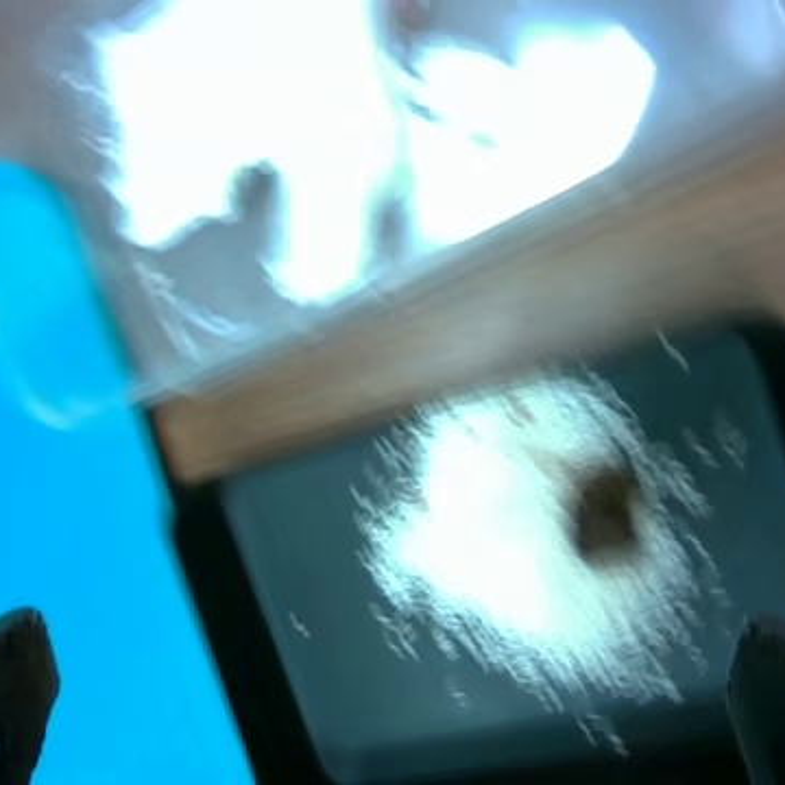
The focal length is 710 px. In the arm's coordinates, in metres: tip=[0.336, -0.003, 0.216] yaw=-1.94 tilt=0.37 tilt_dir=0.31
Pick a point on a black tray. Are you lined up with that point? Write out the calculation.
Black tray: at (347, 711)
Spot straight below the gripper: (511, 398)
Gap right in the image: about -0.076 m
Gap up in the image: about -0.162 m
Image right, in the arm's axes = (cos(yaw), sin(yaw)) = (cos(-1.94), sin(-1.94)) = (-0.361, -0.933)
Image up, in the arm's axes = (-sin(yaw), cos(yaw)) = (0.933, -0.361)
Move = gap right * image right + gap up * image up = -0.076 * (-0.361, -0.933) + (-0.162) * (0.933, -0.361) = (-0.124, 0.129) m
Target = tip + move = (0.336, -0.003) + (-0.124, 0.129) = (0.212, 0.126) m
Length of the move = sqrt((-0.124)^2 + 0.129^2) = 0.179 m
Lined up (within 0.02 m)? 0.179 >= 0.02, so no
